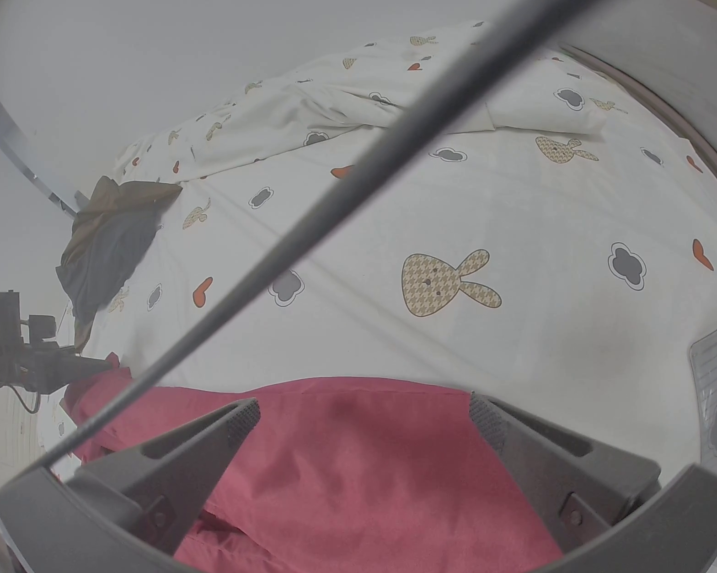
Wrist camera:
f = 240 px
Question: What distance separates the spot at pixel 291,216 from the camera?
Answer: The camera is 29.0 centimeters from the spot at pixel 291,216.

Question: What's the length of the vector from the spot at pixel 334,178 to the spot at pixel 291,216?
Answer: Best guess: 7.8 centimeters.

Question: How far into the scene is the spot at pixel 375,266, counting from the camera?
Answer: Depth: 21.8 centimeters.

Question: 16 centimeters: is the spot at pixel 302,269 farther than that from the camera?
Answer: yep

